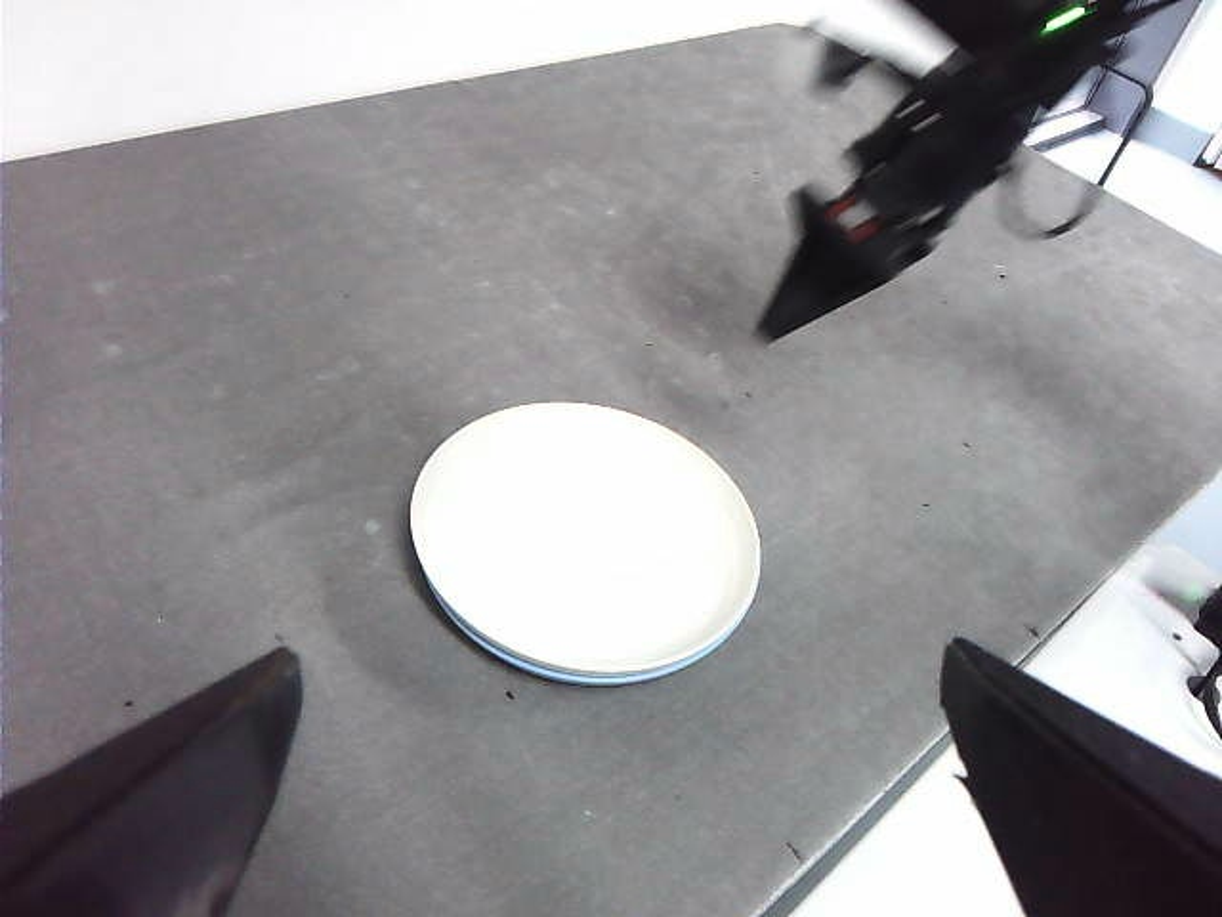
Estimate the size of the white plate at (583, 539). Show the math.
True size ≈ 20.4 cm
Edges: (415, 543), (758, 543)
Size in the image = 758 − 415 = 343 px
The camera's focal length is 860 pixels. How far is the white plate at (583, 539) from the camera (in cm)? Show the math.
Depth = focal length × true size / size in the image = 860 × 20.4 / 343 = 51.1 cm
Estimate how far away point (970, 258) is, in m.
0.831
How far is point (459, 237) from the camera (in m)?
0.727
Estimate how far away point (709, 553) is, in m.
0.521
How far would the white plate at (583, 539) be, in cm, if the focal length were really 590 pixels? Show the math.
Depth = focal length × true size / size in the image = 590 × 20.4 / 343 = 35.1 cm
